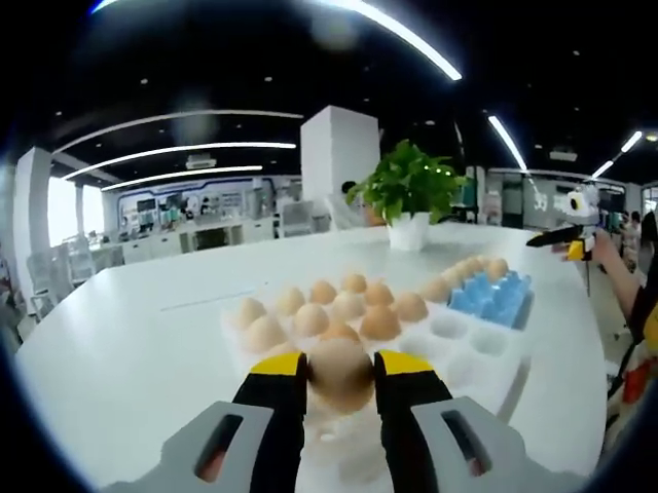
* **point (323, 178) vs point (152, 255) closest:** point (152, 255)
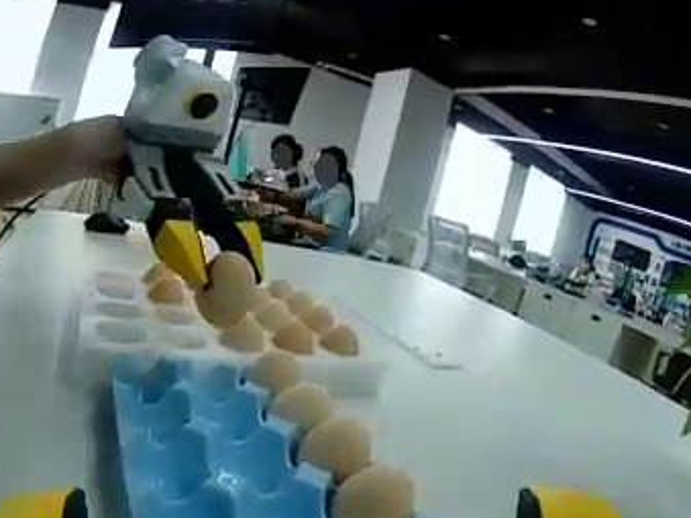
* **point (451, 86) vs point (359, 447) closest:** point (359, 447)
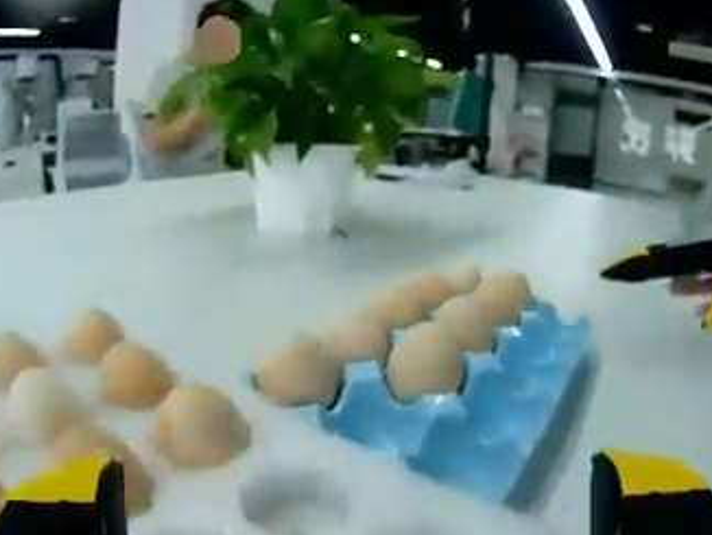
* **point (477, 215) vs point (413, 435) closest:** point (413, 435)
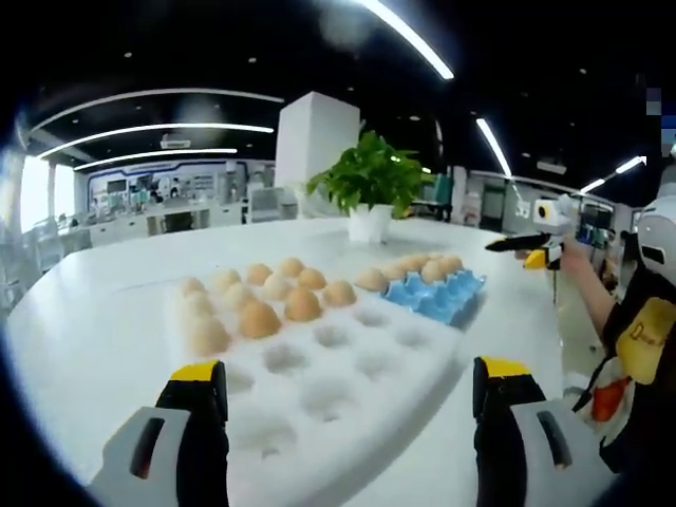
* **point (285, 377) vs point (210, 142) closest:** point (285, 377)
